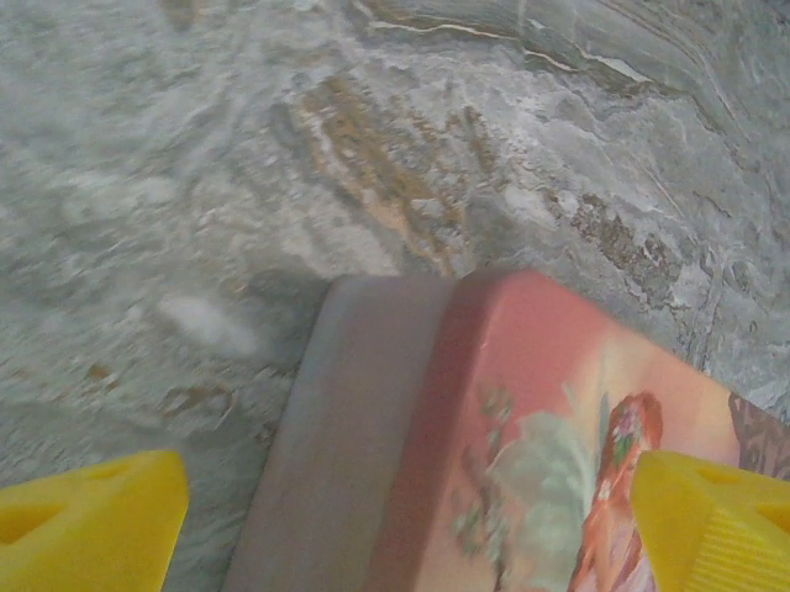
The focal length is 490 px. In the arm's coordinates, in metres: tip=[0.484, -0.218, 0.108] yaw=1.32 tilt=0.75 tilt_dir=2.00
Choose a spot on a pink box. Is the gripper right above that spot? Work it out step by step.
Pink box: pixel (470, 419)
Spot straight below the gripper: (257, 400)
Gap right in the picture: about 0.016 m
Gap up in the picture: about 0.009 m (measured in the arm's xy plane; from this camera angle, the point appears below the landing spot)
Picture right, in the arm's axes = (cos(yaw), sin(yaw)) = (cos(1.32), sin(1.32)) = (0.248, 0.969)
Picture up, in the arm's axes = (-sin(yaw), cos(yaw)) = (-0.969, 0.248)
Move = gap right * picture right + gap up * picture up = 0.016 * (0.248, 0.969) + 0.009 * (-0.969, 0.248) = (-0.005, 0.018) m
Target = tip + move = (0.484, -0.218) + (-0.005, 0.018) = (0.479, -0.200) m
Length of the move = sqrt((-0.005)^2 + 0.018^2) = 0.019 m
Lined up (within 0.02 m)? 0.019 < 0.02, so yes
